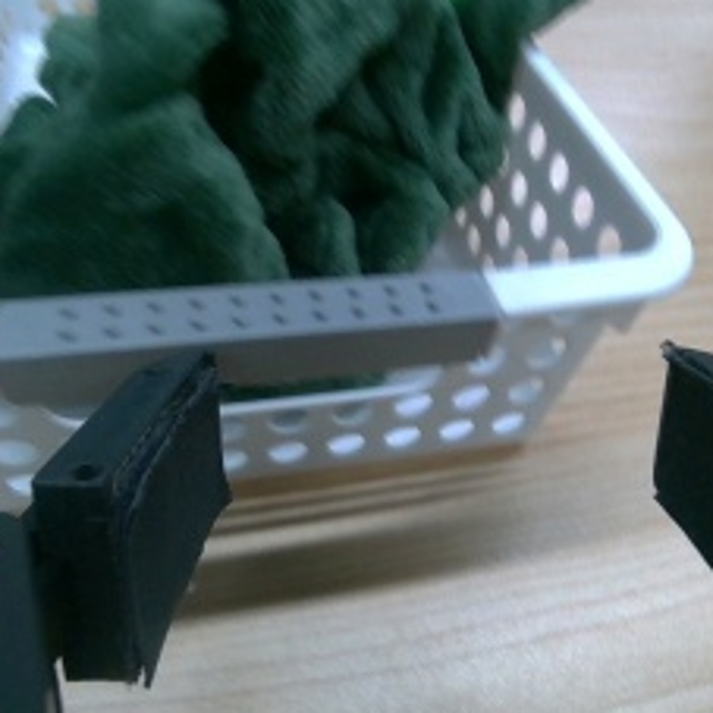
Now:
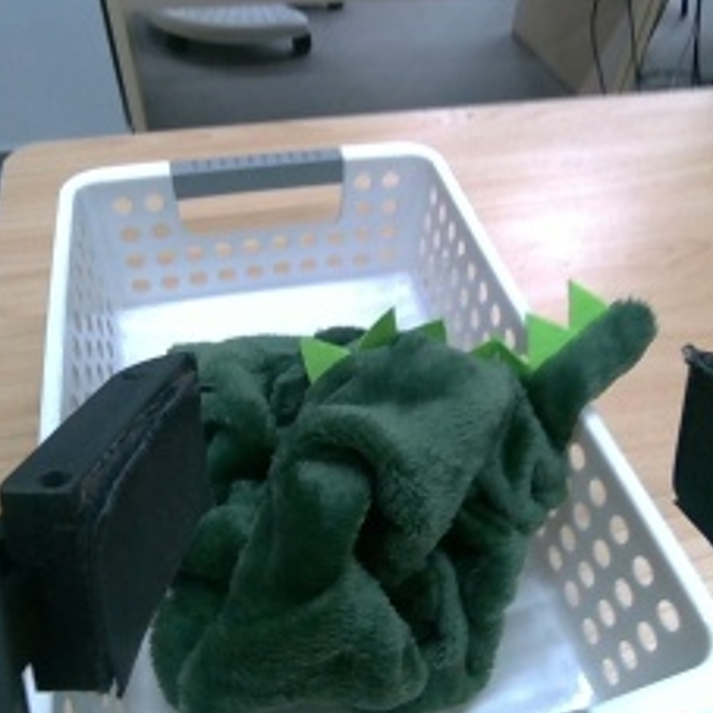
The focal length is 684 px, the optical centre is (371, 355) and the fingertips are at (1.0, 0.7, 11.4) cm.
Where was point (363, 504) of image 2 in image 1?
[214, 27]
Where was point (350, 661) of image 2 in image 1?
[180, 218]
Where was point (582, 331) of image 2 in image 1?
out of view
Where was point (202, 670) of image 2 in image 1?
out of view
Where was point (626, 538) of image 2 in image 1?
[566, 179]
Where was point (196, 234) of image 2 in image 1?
out of view
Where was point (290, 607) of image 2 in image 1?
[99, 118]
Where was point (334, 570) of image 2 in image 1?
[163, 83]
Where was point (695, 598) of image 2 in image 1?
[645, 203]
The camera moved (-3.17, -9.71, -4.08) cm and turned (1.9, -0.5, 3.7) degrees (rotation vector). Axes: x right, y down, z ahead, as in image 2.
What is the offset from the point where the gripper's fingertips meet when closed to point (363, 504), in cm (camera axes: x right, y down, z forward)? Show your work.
In image 1: (214, 27)
Lens distortion: small
With the camera's turn undone = (214, 27) rotated by (-1.9, 0.5, -3.7) degrees = (203, 65)
Disparity in y = 65 - 504 = -439 px
Pixels from centre = 65 - 355 = -290 px
Depth = (focal length * move down - pixels from centre * move ahead) / disparity = (684 * (-9.71) - (-290) * (-4.08)) / (-439) = (-6641.64 - 1183.2) / (-439) = -7824.84 / (-439) = 17.8 cm
Right of the camera = (x - centre x) * depth / focal length = (363 - 371) * 17.8 / 684 = -0.2 cm
Down from the camera = (y - centre y) * depth / focal length = (504 - 355) * 17.8 / 684 = 3.9 cm
From the fingertips = (right, down, depth) - fingertips = (-0.2, 3.9, 17.8) - (1.0, 0.7, 11.4) = (-1.2, 3.2, 6.4) cm
If I closed now, would that point be between the fingertips? no
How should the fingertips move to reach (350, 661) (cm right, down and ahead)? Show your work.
In image 1: (180, 218)
Lens distortion: small
With the camera's turn undone = (180, 218) rotated by (-1.9, 0.5, -3.7) degrees = (180, 254)
Disparity in y = 254 - 661 = -407 px
Pixels from centre = 254 - 355 = -101 px
Depth = (focal length * move down - pixels from centre * move ahead) / disparity = (684 * (-9.71) - (-101) * (-4.08)) / (-407) = (-6641.64 - 412.08) / (-407) = -7053.72 / (-407) = 17.3 cm
Right of the camera = (x - centre x) * depth / focal length = (350 - 371) * 17.3 / 684 = -0.5 cm
Down from the camera = (y - centre y) * depth / focal length = (661 - 355) * 17.3 / 684 = 7.7 cm
From the fingertips = (right, down, depth) - fingertips = (-0.5, 7.7, 17.3) - (1.0, 0.7, 11.4) = (-1.5, 7.0, 5.9) cm
If I closed now, would that point be between the fingertips? no
